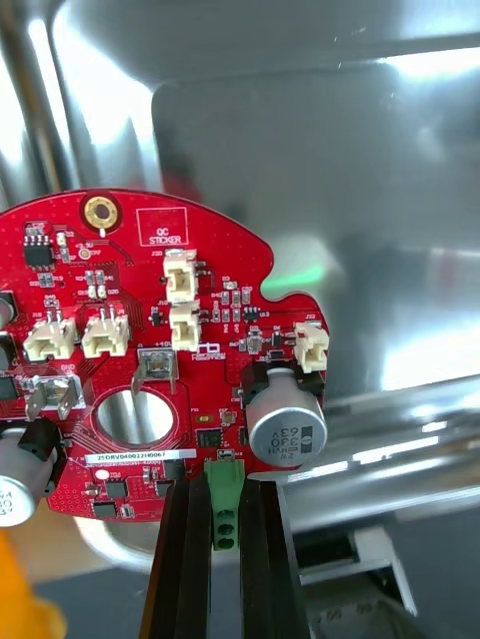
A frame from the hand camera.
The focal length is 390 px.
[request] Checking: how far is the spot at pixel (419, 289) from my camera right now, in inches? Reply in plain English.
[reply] Looking through the camera, the spot at pixel (419, 289) is about 7.0 inches away.
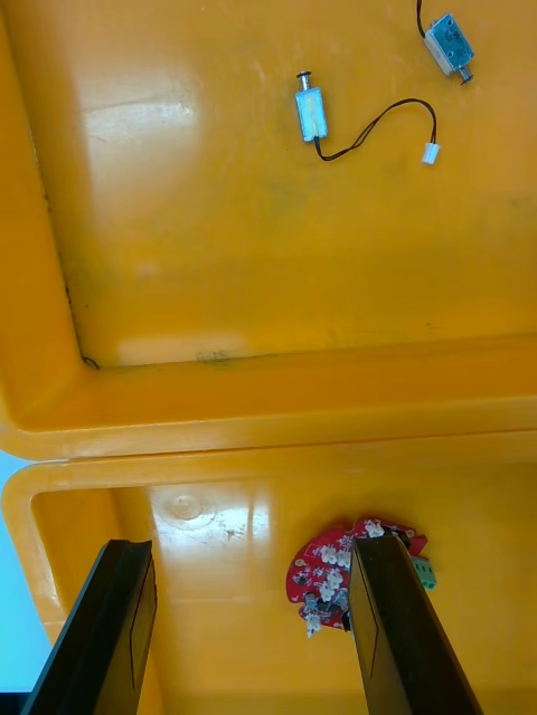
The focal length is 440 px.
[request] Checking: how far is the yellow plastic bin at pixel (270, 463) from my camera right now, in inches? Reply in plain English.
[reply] Looking through the camera, the yellow plastic bin at pixel (270, 463) is about 7.5 inches away.
